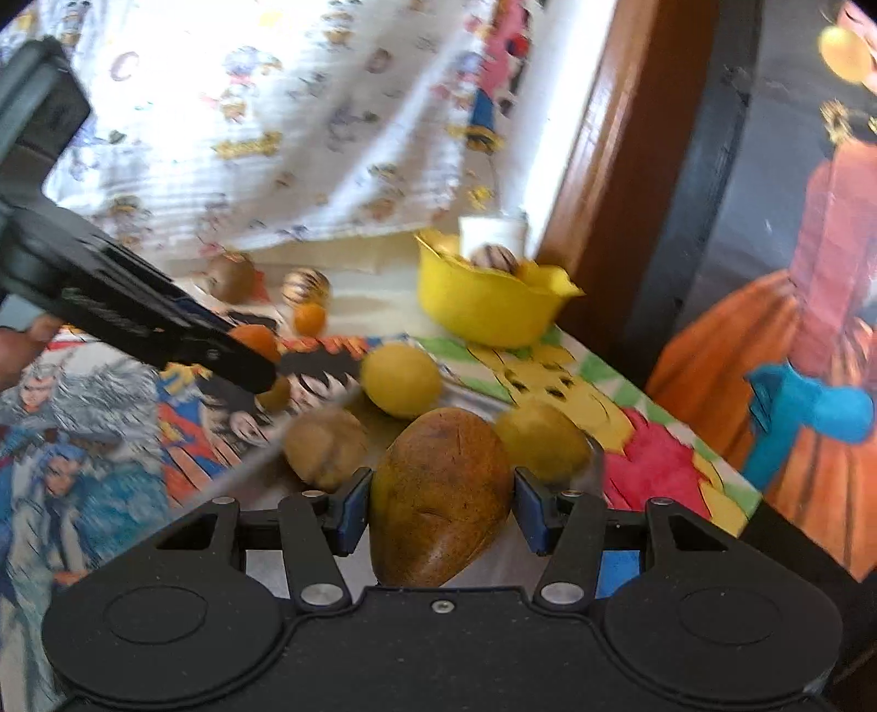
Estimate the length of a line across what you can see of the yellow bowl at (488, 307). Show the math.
Physical span ≈ 16.9 cm
Edges: (419, 275), (556, 316)
Span in the image = √((556 - 419)² + (316 - 275)²) = 143 px
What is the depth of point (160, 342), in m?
0.12
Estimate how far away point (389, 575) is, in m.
0.12
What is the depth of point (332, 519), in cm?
9.4
